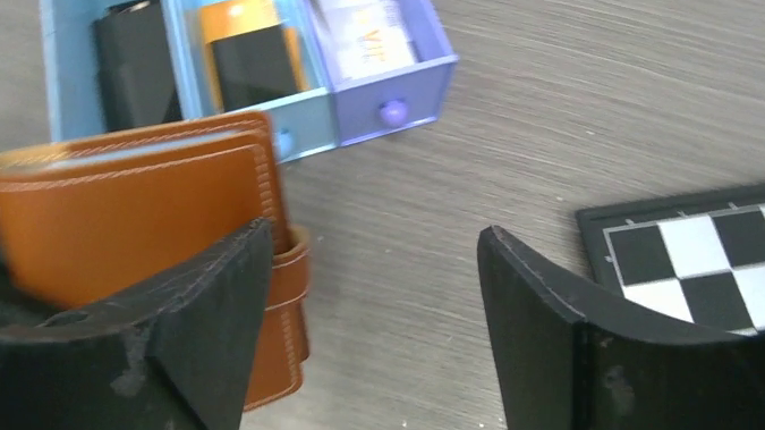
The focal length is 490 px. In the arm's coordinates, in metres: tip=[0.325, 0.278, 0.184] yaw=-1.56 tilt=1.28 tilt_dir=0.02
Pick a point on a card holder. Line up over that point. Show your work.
Card holder: pixel (115, 201)
Where the gripper would land: (379, 312)
Error right in the image ≈ -0.069 m
Error up in the image ≈ 0.002 m
Image right, in the arm's axes = (cos(yaw), sin(yaw)) = (cos(-1.56), sin(-1.56)) = (0.011, -1.000)
Image up, in the arm's axes = (-sin(yaw), cos(yaw)) = (1.000, 0.011)
Move = error right × image right + error up × image up = -0.069 × (0.011, -1.000) + 0.002 × (1.000, 0.011) = (0.001, 0.069) m
Goal = tip + move = (0.325, 0.278) + (0.001, 0.069) = (0.326, 0.347) m
Length of the move = √(0.001² + 0.069²) = 0.069 m
Lined up to begin with (within 0.02 m)? 0.069 ≥ 0.02, so no
